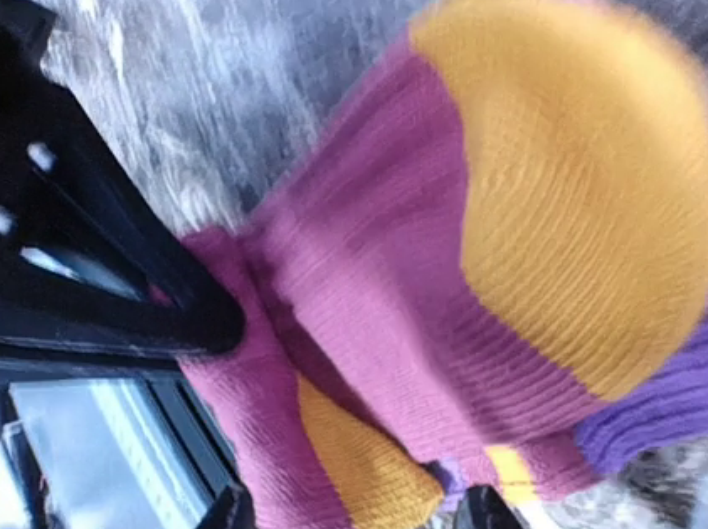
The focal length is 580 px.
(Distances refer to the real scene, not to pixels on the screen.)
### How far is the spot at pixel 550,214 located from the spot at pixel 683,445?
4.9 cm.

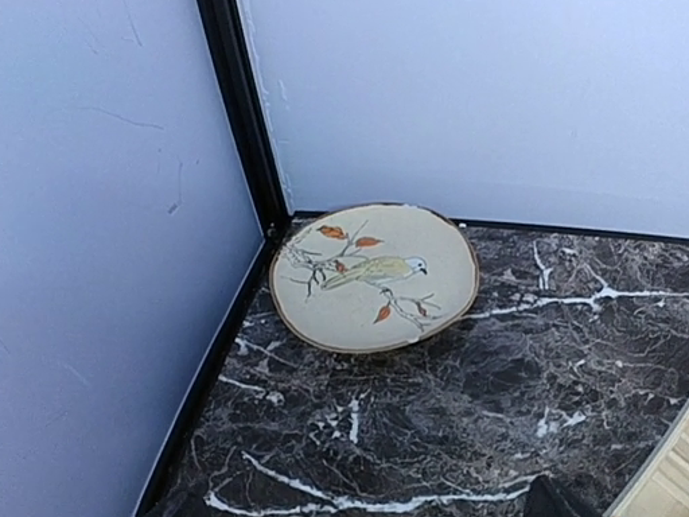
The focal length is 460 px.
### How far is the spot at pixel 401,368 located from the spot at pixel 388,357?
1.7 cm.

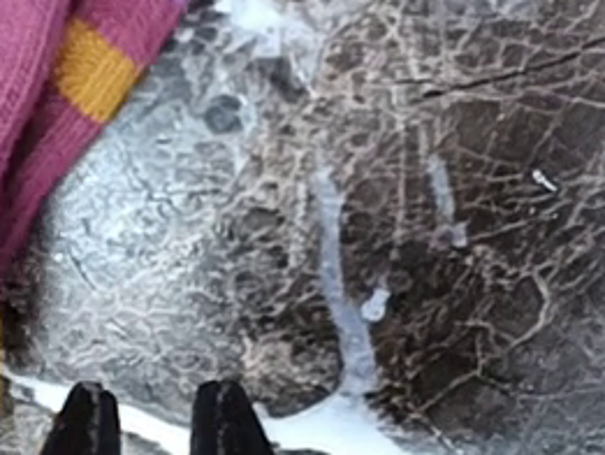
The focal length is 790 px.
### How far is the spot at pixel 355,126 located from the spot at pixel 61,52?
4.3 cm.

